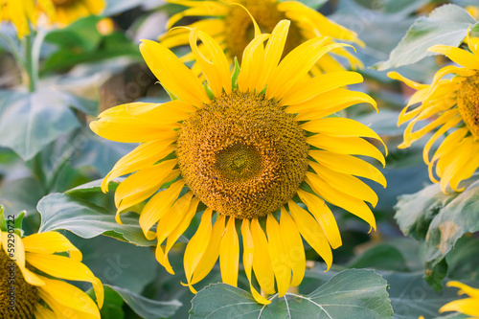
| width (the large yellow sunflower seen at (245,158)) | 20.8 centimeters |
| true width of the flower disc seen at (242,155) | 9.4 centimeters |
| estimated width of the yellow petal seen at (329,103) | 1.5 centimeters |
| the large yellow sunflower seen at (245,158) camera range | 55.8 centimeters |
